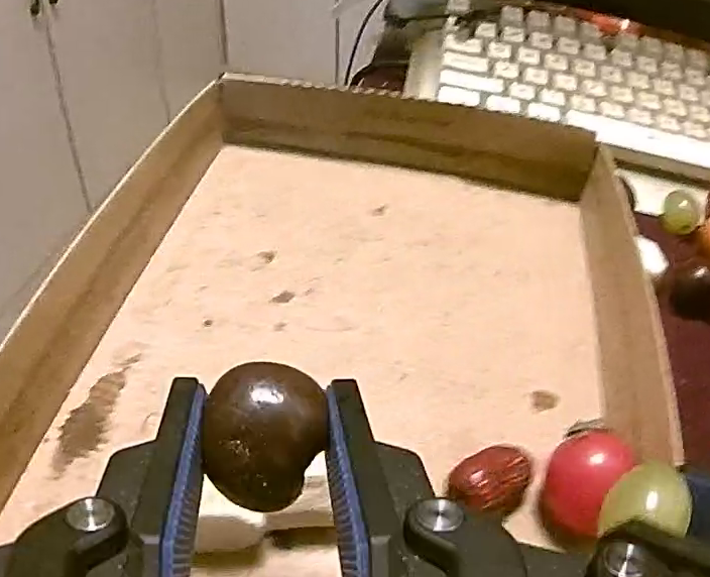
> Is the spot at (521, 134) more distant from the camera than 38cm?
no
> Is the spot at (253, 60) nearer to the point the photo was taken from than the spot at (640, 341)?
no
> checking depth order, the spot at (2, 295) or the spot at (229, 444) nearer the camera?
spot at (229, 444)
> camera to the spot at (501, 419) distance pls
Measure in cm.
20.7
